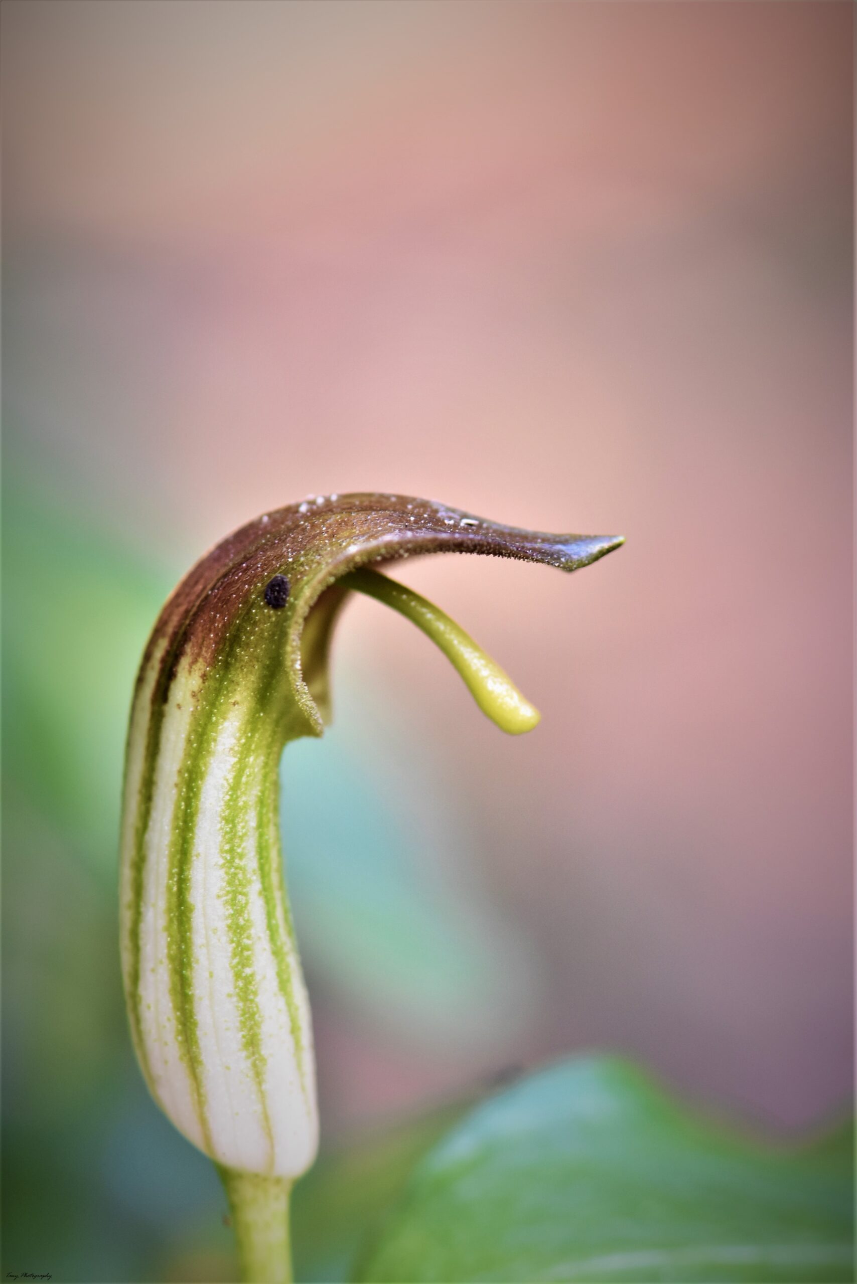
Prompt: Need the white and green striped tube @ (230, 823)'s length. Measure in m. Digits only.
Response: 0.046

